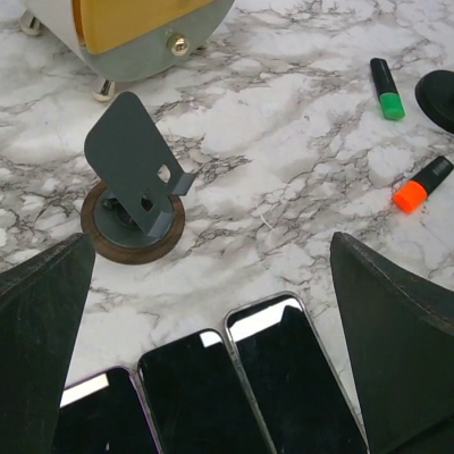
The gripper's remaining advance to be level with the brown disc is 0.121 m.
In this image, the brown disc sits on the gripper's left.
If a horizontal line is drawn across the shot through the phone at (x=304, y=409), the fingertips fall above it.
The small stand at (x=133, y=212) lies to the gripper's left.
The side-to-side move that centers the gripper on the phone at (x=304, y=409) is 0.064 m right.
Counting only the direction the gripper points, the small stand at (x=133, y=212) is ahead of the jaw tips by 0.118 m.
